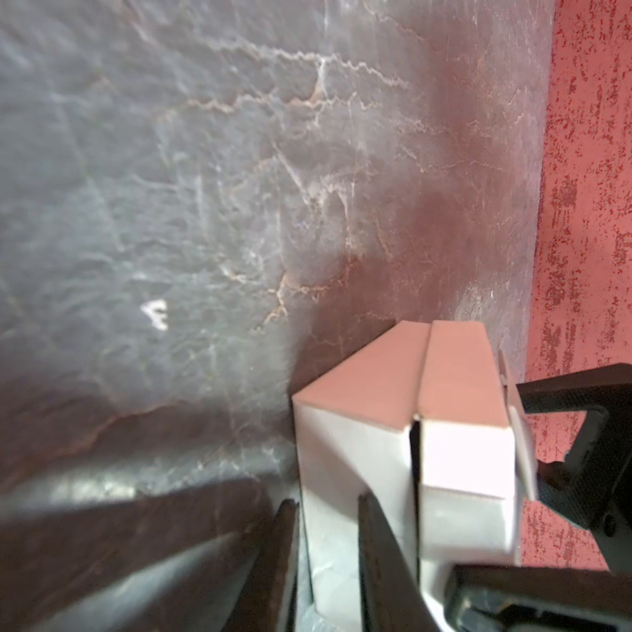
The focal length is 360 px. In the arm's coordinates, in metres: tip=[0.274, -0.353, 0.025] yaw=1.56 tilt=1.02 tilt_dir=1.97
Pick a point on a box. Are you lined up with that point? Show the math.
Box: at (353, 399)
Spot straight below the gripper: (330, 515)
Gap right in the image ≈ 0.005 m
Gap up in the image ≈ 0.029 m
Image right, in the arm's axes = (cos(yaw), sin(yaw)) = (cos(1.56), sin(1.56)) = (0.011, 1.000)
Image up, in the arm's axes = (-sin(yaw), cos(yaw)) = (-1.000, 0.011)
Move = gap right × image right + gap up × image up = 0.005 × (0.011, 1.000) + 0.029 × (-1.000, 0.011) = (-0.029, 0.005) m
Goal = tip + move = (0.274, -0.353) + (-0.029, 0.005) = (0.245, -0.348) m
Distance to move = √((-0.029)² + 0.005²) = 0.029 m
Lined up (within 0.02 m)? 0.029 ≥ 0.02, so no
